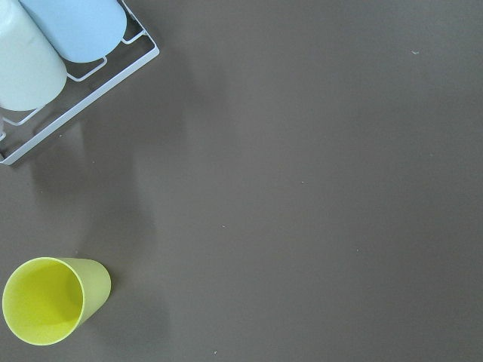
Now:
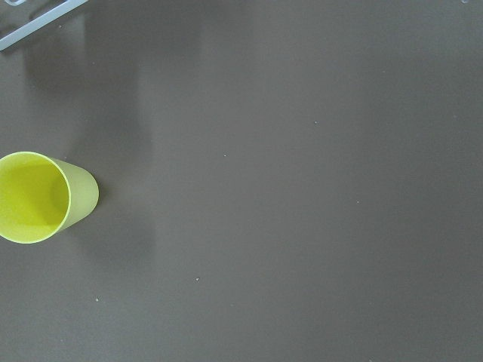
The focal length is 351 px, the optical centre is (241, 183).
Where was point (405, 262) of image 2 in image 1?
[415, 302]
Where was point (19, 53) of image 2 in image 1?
[27, 164]
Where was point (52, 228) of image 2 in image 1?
[71, 324]
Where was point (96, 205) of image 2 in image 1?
[109, 293]
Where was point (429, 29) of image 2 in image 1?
[388, 81]
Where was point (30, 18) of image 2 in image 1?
[34, 133]
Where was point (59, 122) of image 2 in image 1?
[68, 220]
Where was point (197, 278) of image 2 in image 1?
[215, 351]
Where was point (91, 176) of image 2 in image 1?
[102, 265]
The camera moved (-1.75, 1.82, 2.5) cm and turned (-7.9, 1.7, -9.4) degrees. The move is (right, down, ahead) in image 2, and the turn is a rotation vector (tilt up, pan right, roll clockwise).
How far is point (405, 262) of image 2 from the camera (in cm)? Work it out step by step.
In image 1: (415, 302)
Lens distortion: small
Corrected for the turn = (415, 302) rotated by (7.9, -1.7, 9.4) degrees = (379, 273)
Disparity in x = 379 - 405 = -26 px
Pixels from centre = 379 - 241 = 138 px
Depth = (focal length × move right - pixels from centre × move ahead) / disparity = (351 × (-1.75) - 138 × 2.5) / (-26) = (-614.25 - 345) / (-26) = -959.25 / (-26) = 36.9 cm
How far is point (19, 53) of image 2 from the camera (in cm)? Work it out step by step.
In image 1: (27, 164)
Lens distortion: small
Corrected for the turn = (27, 164) rotated by (7.9, -1.7, 9.4) degrees = (17, 77)
Disparity in y = 77 - 53 = 24 px
Pixels from centre = 77 - 183 = -106 px
Depth = (focal length × move down - pixels from centre × move ahead) / disparity = (351 × 1.82 - (-106) × 2.5) / 24 = (638.82 - (-265)) / 24 = 903.82 / 24 = 37.7 cm
